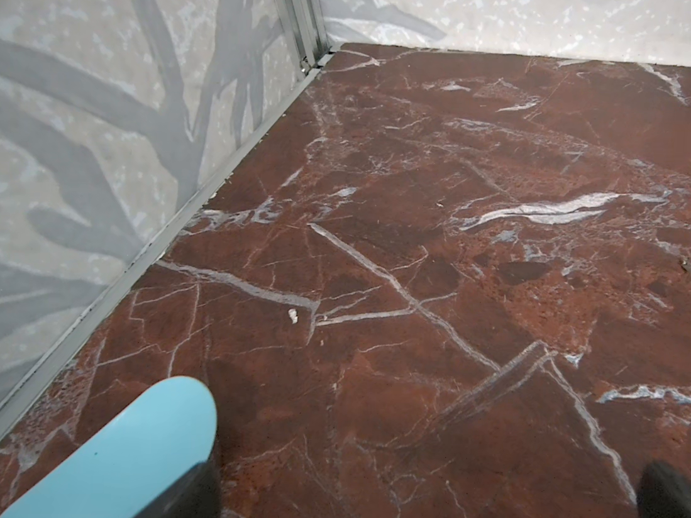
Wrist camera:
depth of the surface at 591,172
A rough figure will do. 25 cm
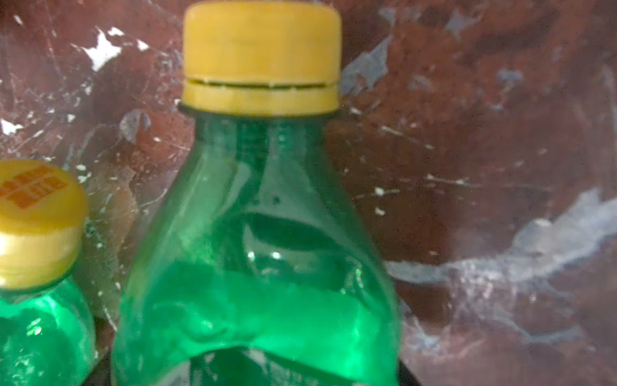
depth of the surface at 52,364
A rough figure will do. 11 cm
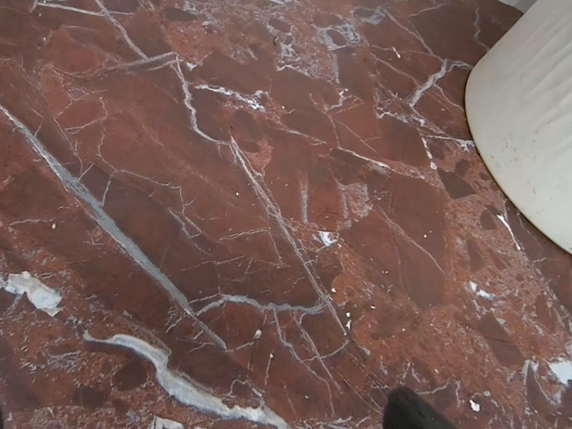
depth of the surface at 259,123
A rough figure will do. 29 cm
